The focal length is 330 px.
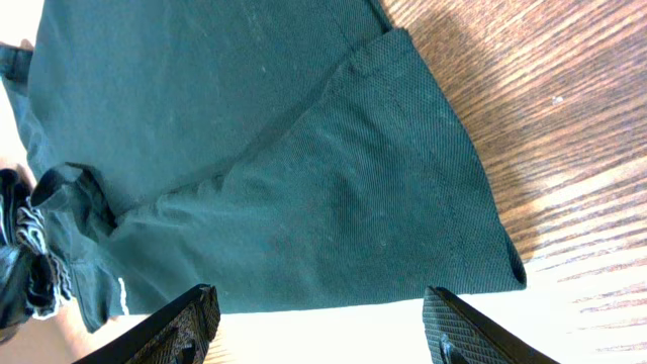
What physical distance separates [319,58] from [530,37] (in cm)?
8.2

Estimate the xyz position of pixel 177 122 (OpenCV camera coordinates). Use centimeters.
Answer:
(-10.2, -4.1, 23.3)

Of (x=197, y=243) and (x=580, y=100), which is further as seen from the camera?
(x=197, y=243)

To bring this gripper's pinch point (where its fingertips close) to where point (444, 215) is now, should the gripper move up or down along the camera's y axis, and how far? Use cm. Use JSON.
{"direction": "up", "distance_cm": 2.1}

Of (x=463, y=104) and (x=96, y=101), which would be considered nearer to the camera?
(x=463, y=104)

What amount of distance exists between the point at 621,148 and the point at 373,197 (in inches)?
3.37

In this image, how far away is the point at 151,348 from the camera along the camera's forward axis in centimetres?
6.1

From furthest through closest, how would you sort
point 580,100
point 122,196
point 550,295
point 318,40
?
point 122,196
point 318,40
point 550,295
point 580,100

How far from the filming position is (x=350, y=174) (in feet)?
0.496

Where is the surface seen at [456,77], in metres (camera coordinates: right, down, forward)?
(0.049, -0.037, 0.118)

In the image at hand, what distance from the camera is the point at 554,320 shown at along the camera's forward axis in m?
0.122

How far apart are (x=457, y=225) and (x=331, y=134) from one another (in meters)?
0.066

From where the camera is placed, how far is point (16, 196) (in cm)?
56.2

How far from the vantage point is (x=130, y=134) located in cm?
28.2

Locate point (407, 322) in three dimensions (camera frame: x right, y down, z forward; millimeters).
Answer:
(44, 71, 163)

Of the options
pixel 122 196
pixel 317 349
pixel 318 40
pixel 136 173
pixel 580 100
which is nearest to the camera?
pixel 580 100

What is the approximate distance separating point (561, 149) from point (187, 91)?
0.204 m

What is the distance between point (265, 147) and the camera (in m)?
0.182

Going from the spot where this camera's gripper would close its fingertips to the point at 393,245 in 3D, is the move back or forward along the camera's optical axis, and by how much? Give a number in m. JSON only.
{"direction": "forward", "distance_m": 0.054}

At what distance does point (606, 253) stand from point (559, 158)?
35mm

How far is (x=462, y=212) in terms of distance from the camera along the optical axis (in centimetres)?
12.7

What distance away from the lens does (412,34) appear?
0.401ft

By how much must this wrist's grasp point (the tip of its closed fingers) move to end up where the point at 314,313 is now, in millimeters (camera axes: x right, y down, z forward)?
(-3, 48, 110)

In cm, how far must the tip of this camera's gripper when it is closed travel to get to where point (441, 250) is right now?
6.5

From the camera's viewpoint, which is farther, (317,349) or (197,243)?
(197,243)

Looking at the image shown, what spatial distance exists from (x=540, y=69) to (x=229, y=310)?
10.01 inches

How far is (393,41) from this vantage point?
0.126m
